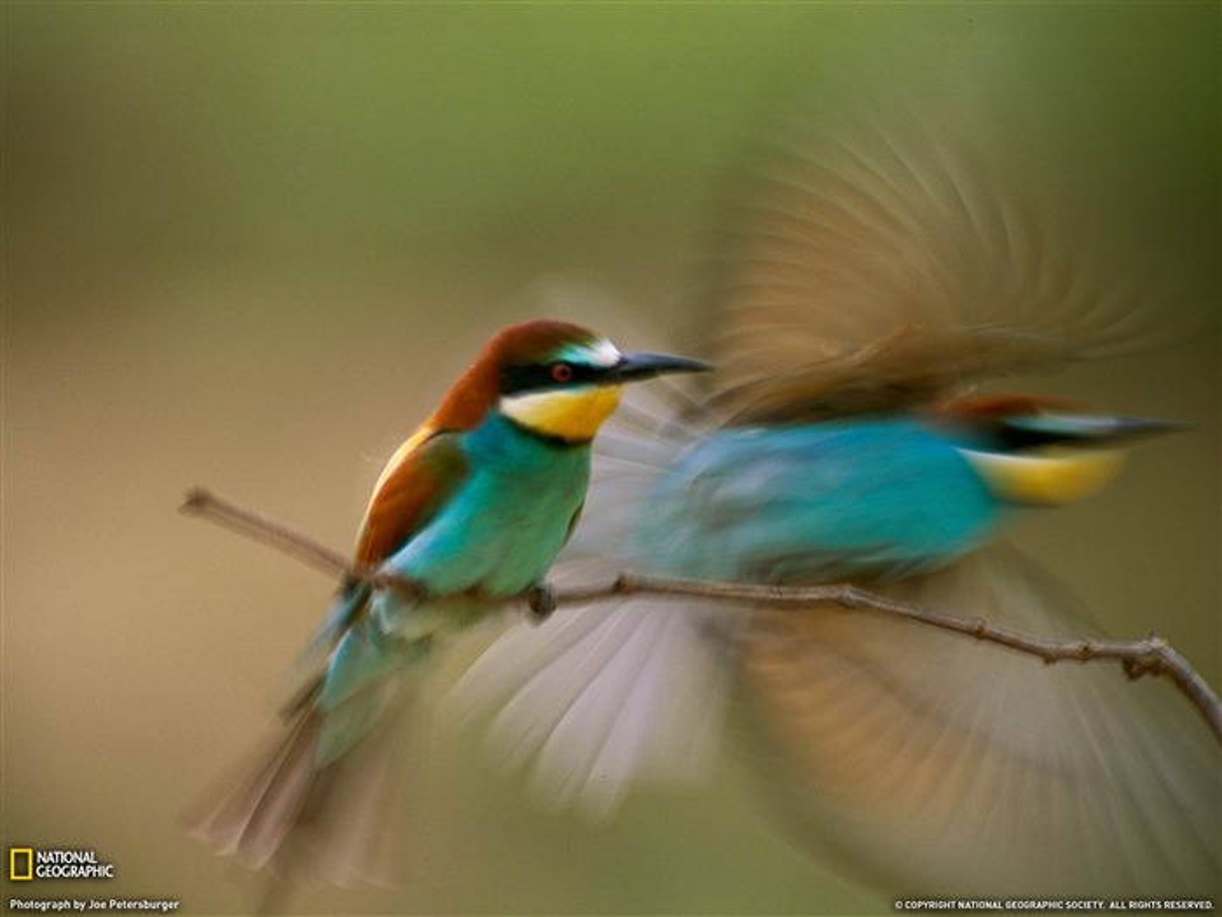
In the real scene, pixel x=519, y=110 and the bee-eater near x=451, y=572 are separated by 44.6 cm, point to point.
The picture puts the bee-eater near x=451, y=572 at a depth of 82.4 cm.
Seen from the camera, pixel x=620, y=510 lies at a depth of 90.1 cm.
Pixel x=519, y=110 has a depth from the camera of 120.2 cm.
From the look of it, pixel x=494, y=441 is 81.4 cm from the camera.
